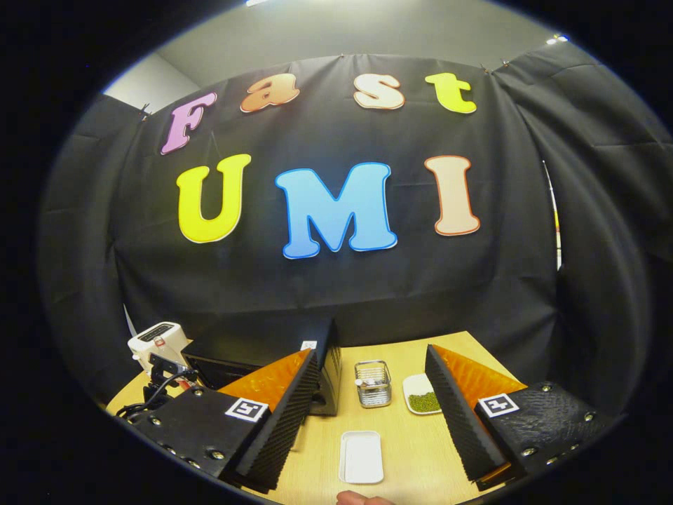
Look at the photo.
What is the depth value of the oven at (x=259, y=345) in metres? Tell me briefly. About 0.410 m.
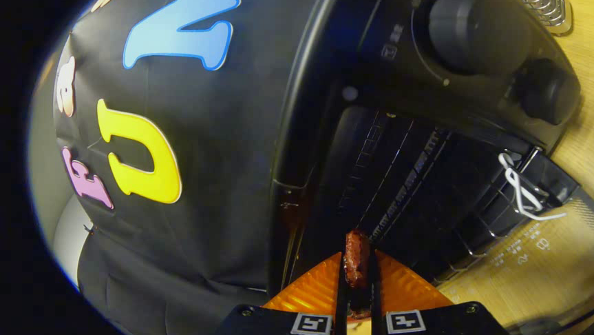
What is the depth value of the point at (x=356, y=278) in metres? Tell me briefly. About 0.094 m.
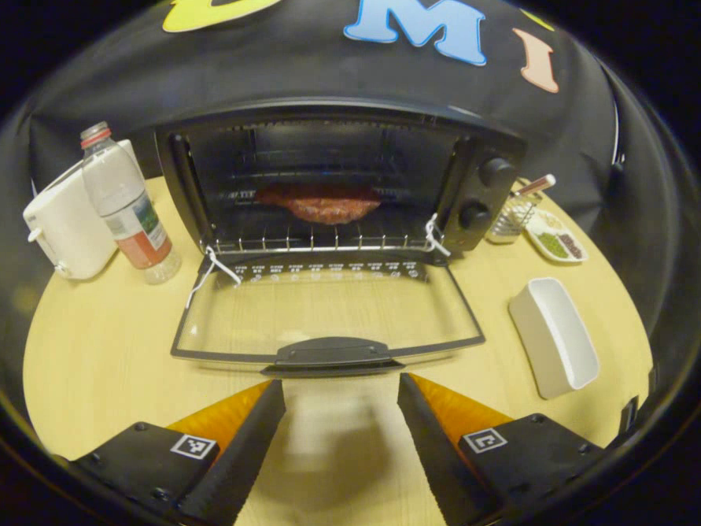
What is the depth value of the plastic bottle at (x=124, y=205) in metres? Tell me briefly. About 0.167 m.
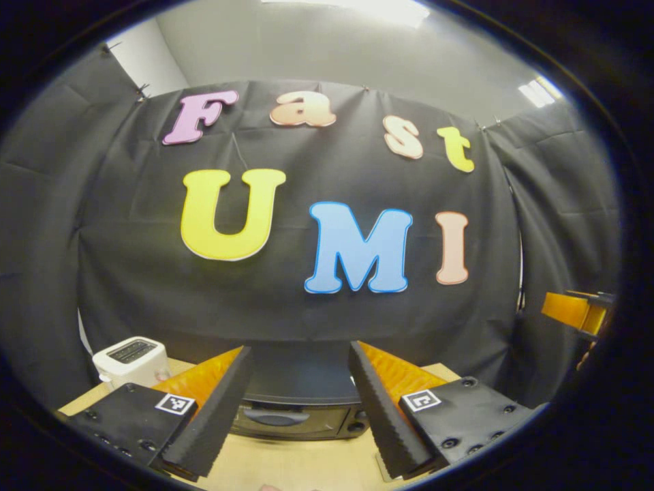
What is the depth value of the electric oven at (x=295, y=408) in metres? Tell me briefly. About 0.278 m.
